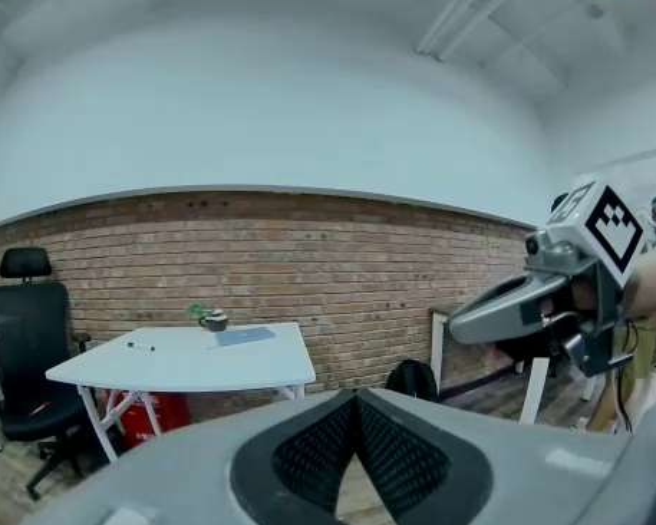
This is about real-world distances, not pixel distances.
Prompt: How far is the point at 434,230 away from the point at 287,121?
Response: 113.7 centimetres

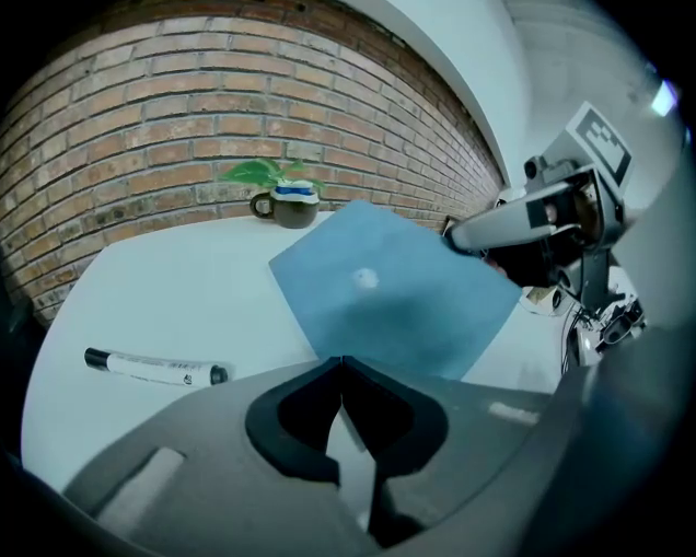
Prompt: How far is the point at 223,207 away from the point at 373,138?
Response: 55.4 centimetres

